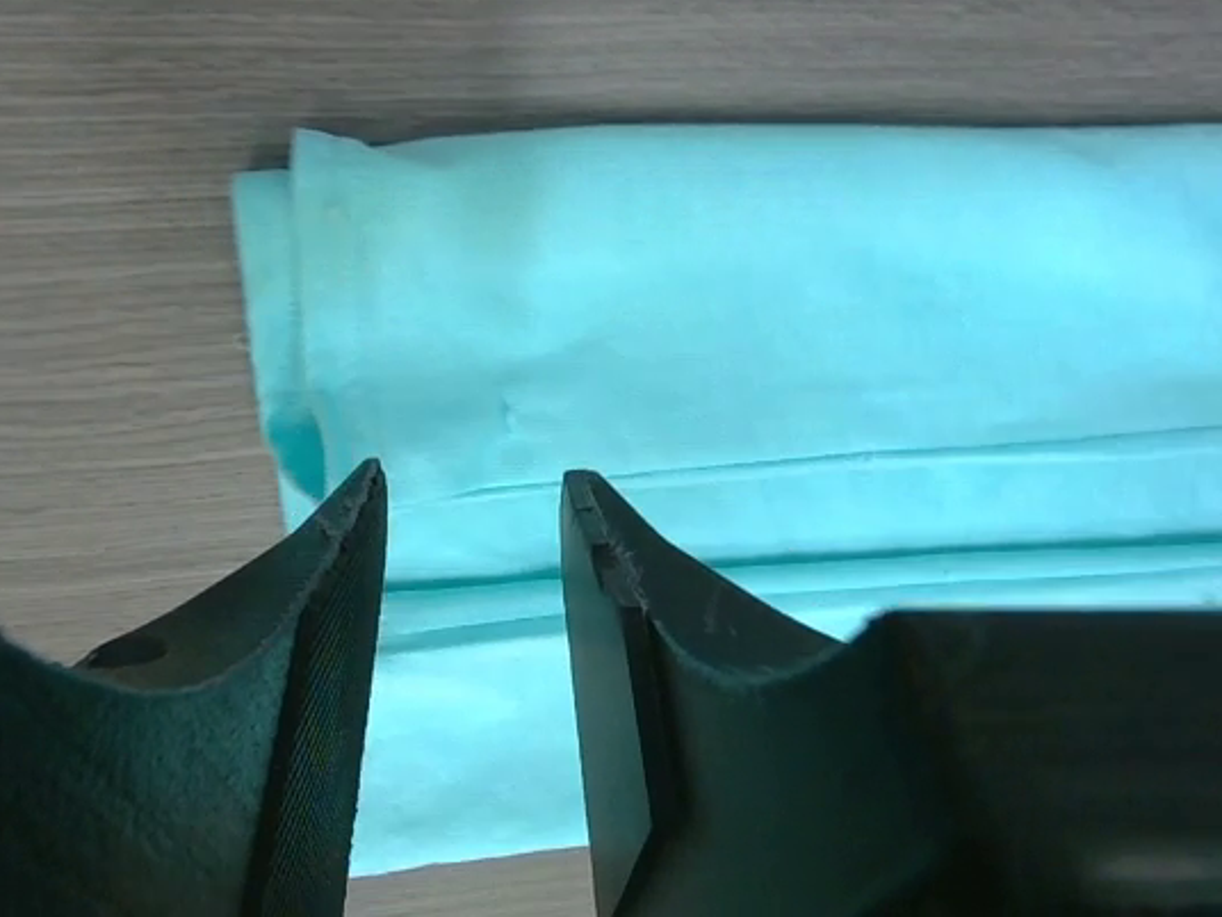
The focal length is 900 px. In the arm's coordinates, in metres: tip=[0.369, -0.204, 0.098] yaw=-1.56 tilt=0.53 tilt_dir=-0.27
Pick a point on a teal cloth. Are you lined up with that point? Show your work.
Teal cloth: at (890, 368)
Where the gripper would land: (428, 328)
Gap right in the image ~ 0.129 m
Gap up in the image ~ -0.017 m
Image right, in the arm's axes = (cos(yaw), sin(yaw)) = (cos(-1.56), sin(-1.56)) = (0.011, -1.000)
Image up, in the arm's axes = (-sin(yaw), cos(yaw)) = (1.000, 0.011)
Move = gap right * image right + gap up * image up = 0.129 * (0.011, -1.000) + (-0.017) * (1.000, 0.011) = (-0.016, -0.129) m
Goal = tip + move = (0.369, -0.204) + (-0.016, -0.129) = (0.353, -0.333) m
Distance to move = sqrt((-0.016)**2 + (-0.129)**2) = 0.130 m
Lined up (within 0.02 m)? 0.130 >= 0.02, so no
